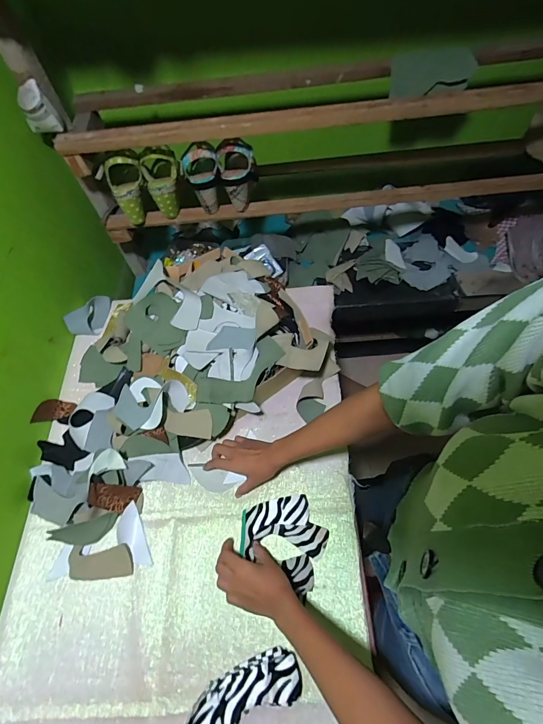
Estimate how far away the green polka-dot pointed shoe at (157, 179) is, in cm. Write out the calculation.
Edge pixels: (166, 147), (168, 219)
Physical span parallel to the image plane ≈ 16.6 cm
Span in pixels = √((168 - 166)² + (219 - 147)²) = 72 px
Focal length ≈ 350 px
Depth = focal length × physical span / span in pixels = 350 × 16.6 / 72 = 80.7 cm
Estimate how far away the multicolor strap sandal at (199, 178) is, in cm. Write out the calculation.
Edge pixels: (205, 142), (207, 213)
Physical span parallel to the image plane ≈ 16.4 cm
Span in pixels = √((207 - 205)² + (213 - 142)²) = 71 px
Depth = focal length × physical span / span in pixels = 350 × 16.4 / 71 = 80.8 cm
